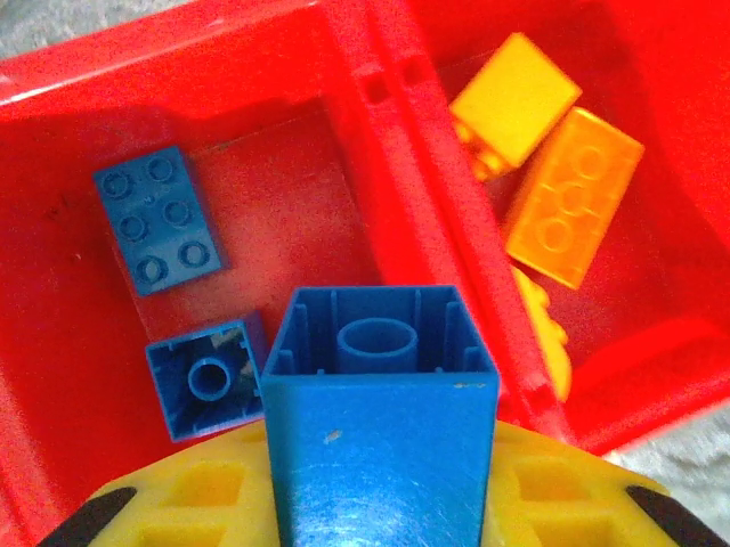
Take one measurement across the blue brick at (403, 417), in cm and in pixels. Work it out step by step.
Real span ~ 2.9 cm
Endpoints: (266, 417), (494, 417)
Span in the image = 494 - 266 = 228 px
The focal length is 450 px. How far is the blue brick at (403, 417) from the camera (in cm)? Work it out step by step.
Distance from the camera = focal length * real span / span in the image = 450 * 2.9 / 228 = 5.7 cm
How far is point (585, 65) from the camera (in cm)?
19.4
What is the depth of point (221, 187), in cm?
18.0
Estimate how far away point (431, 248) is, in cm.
11.4
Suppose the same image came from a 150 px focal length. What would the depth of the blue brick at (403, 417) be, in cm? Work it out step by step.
Distance from the camera = focal length * real span / span in the image = 150 * 2.9 / 228 = 1.9 cm
